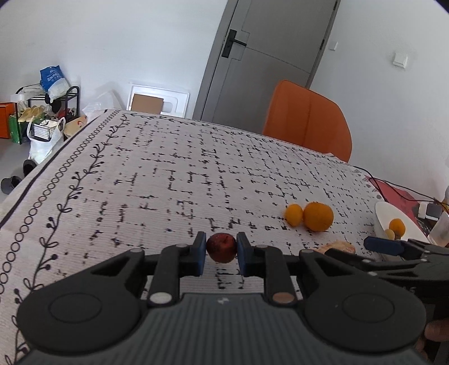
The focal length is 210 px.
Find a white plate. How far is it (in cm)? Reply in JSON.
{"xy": [387, 212], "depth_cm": 31.2}
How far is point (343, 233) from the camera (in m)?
0.266
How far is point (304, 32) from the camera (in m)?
1.256
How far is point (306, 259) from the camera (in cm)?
8.6
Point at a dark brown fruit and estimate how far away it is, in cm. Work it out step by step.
Pixel: (220, 245)
Endpoints: (221, 232), (221, 263)
Apparent size = 263 - 232 = 31 px
Real size ≈ 2.0 cm
Depth = focal length × real size / apparent size = 210 × 2.0 / 31 = 13.5 cm
